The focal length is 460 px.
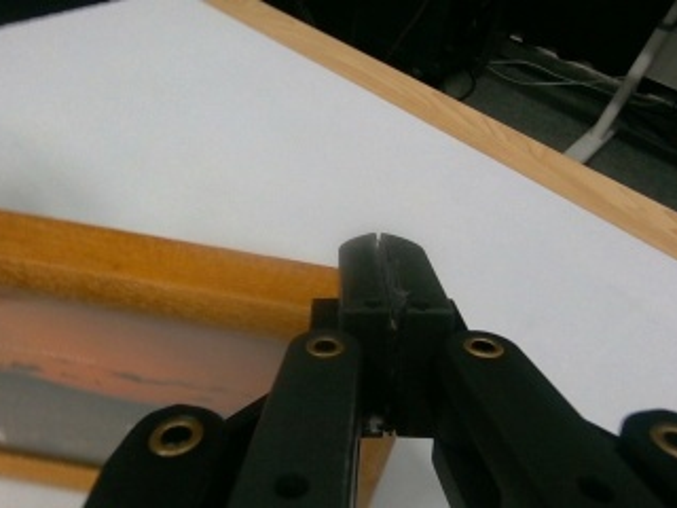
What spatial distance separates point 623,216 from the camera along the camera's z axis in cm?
37.4

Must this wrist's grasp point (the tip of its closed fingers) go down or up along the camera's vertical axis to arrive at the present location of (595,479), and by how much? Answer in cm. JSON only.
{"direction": "down", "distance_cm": 1.7}

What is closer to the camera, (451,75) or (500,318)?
(500,318)

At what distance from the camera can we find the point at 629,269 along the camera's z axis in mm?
308

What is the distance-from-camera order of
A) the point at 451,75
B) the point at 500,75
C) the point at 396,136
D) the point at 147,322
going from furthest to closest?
1. the point at 500,75
2. the point at 451,75
3. the point at 396,136
4. the point at 147,322

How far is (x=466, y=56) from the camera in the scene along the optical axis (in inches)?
70.21

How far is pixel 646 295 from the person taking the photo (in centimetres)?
29.5

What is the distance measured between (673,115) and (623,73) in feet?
0.837

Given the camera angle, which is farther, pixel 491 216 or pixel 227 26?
pixel 227 26

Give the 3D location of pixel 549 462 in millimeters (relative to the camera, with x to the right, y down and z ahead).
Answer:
(22, 22, 49)

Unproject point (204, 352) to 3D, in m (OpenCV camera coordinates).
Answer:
(-0.036, 0.026, 0.123)

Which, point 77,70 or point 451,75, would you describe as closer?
point 77,70

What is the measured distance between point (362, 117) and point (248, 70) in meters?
0.121

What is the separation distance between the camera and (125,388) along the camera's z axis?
0.145m

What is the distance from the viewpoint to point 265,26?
1.720ft

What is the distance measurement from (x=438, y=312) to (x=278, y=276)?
4.7 centimetres

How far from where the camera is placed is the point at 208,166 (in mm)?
327

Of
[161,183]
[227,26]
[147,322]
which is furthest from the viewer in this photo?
[227,26]

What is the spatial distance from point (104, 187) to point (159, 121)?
0.082m

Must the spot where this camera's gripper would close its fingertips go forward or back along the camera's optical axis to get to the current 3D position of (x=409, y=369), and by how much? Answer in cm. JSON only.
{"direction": "back", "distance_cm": 3.4}

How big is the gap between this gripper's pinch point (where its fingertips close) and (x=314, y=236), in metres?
0.184

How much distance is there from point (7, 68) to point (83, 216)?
203mm

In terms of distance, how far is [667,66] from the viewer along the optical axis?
1.511 m

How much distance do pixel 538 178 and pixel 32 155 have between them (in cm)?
39.3

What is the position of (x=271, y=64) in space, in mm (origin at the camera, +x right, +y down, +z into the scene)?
(-64, -181, 437)

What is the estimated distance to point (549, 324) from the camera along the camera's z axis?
0.270m

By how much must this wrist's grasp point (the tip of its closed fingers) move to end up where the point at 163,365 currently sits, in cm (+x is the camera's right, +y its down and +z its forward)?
(-5.7, 2.5, 1.8)
